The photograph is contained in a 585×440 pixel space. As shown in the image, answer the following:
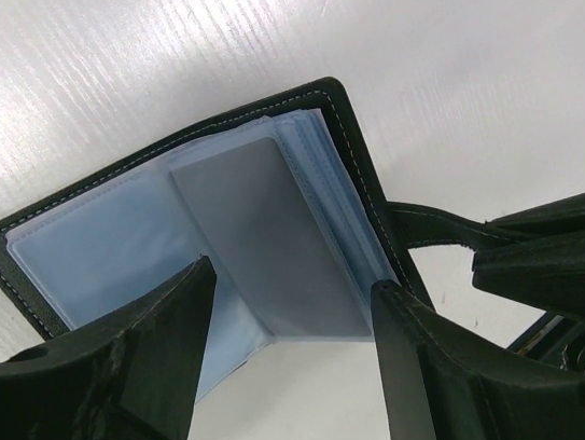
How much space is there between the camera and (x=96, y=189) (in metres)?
0.155

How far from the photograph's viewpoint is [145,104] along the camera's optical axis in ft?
0.528

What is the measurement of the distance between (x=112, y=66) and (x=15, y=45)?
2.9 centimetres

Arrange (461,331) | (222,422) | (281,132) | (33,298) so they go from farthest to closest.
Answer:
(222,422), (33,298), (281,132), (461,331)

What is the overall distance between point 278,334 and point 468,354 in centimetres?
11.9

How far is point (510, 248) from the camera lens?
10.3cm

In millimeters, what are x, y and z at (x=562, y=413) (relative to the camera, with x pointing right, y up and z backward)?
(29, -20, -42)

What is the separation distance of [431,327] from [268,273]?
0.273 feet

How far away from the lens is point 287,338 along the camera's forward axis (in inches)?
7.24

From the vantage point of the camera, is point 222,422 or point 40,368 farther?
point 222,422

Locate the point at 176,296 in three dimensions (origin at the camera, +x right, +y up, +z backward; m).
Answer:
(-0.033, -0.021, -0.119)

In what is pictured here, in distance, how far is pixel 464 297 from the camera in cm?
24.7

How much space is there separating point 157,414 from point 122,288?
7.3cm

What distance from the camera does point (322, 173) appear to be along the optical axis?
127mm

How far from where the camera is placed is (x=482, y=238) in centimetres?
11.1

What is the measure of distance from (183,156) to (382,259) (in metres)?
0.081

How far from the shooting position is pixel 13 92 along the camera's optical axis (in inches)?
5.69

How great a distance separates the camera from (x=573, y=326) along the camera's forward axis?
0.980 ft

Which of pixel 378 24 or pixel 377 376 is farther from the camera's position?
pixel 377 376

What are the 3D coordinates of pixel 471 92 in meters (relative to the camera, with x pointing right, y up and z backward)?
(0.094, 0.067, -0.220)

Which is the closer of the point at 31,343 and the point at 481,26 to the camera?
the point at 31,343

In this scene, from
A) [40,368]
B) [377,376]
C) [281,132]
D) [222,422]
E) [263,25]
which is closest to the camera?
[40,368]

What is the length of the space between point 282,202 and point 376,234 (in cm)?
3.3
